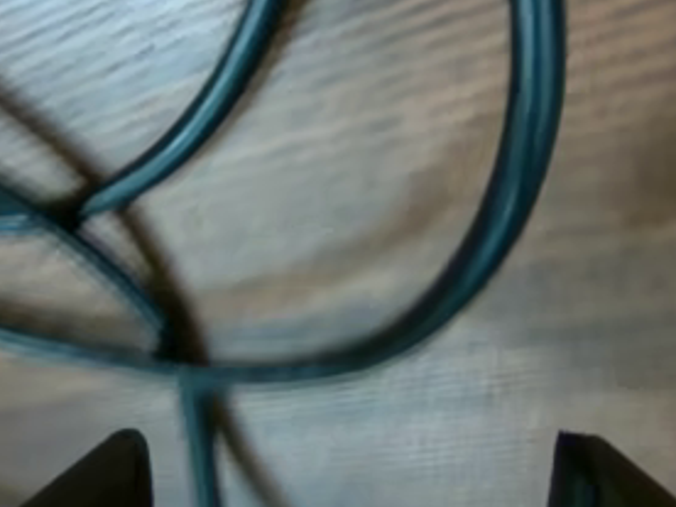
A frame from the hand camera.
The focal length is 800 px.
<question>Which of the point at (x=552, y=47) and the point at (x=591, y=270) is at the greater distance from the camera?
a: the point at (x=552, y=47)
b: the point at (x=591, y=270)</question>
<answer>b</answer>
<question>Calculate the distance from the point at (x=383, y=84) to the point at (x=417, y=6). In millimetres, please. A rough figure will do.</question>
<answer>13 mm</answer>
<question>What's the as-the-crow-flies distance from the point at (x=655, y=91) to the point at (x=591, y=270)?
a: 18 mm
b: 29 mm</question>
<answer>b</answer>
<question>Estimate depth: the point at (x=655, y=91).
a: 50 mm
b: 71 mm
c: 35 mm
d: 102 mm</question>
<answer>d</answer>
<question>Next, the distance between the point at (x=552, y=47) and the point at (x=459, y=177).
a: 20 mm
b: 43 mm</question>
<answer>b</answer>
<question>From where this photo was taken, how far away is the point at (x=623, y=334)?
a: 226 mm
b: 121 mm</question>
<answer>b</answer>
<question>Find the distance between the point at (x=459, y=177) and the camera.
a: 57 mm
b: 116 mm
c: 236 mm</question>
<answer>b</answer>
